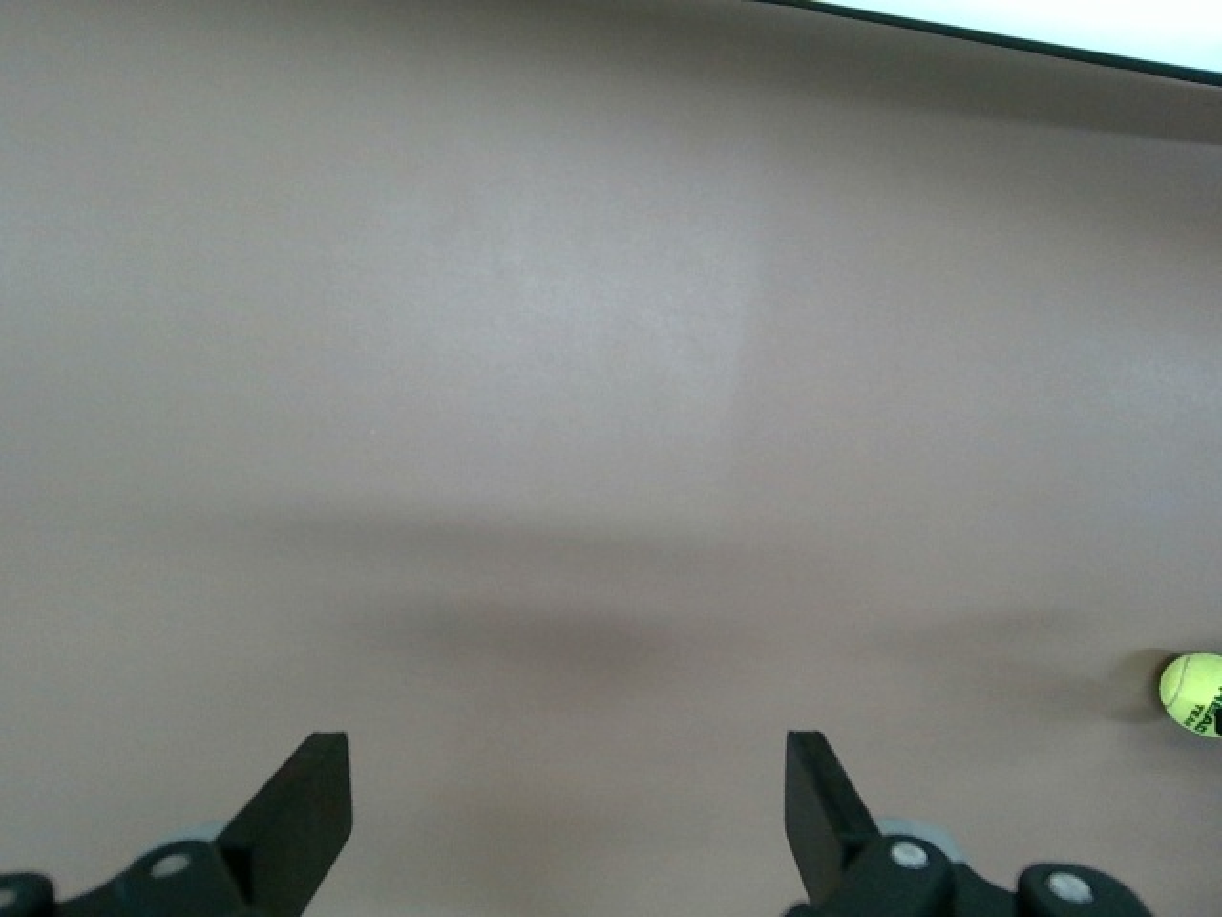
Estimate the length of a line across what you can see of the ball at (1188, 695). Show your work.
True span ≈ 6.2 cm
Edge pixels: (1188, 654), (1188, 730)
Apparent span = 730 - 654 = 76 px
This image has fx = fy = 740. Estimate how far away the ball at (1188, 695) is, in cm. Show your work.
Distance from the camera = focal length · true span / apparent span = 740 · 6.2 / 76 = 60.4 cm
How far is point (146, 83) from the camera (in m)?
0.512
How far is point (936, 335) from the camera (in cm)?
57.8
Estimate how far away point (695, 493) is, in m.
0.579
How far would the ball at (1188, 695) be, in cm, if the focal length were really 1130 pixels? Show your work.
Distance from the camera = focal length · true span / apparent span = 1130 · 6.2 / 76 = 92.2 cm
